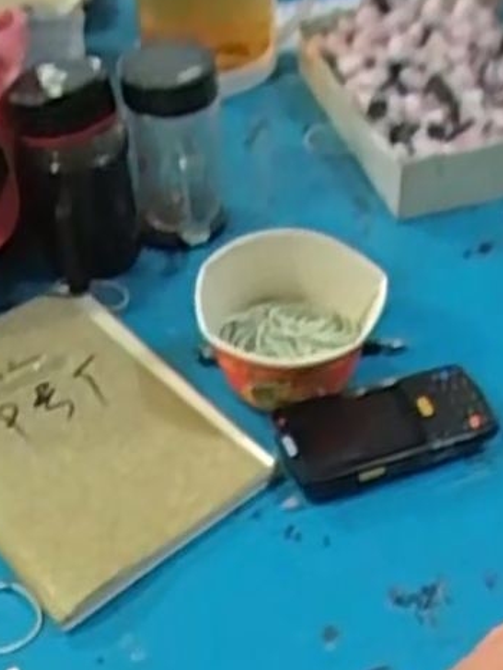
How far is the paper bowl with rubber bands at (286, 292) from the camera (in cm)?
72.9
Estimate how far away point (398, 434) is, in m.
0.695
